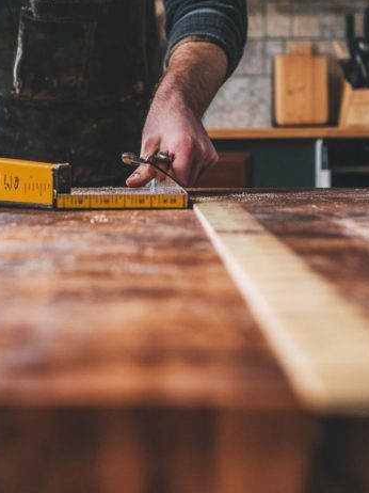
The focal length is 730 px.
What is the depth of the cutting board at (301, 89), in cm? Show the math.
Edge pixels: (301, 41), (300, 126)
Real size ~ 33.1 cm
Apparent size = sqrt((301 - 300)**2 + (126 - 41)**2) = 85 px
Distance from the camera = focal length * real size / apparent size = 730 * 33.1 / 85 = 284.3 cm
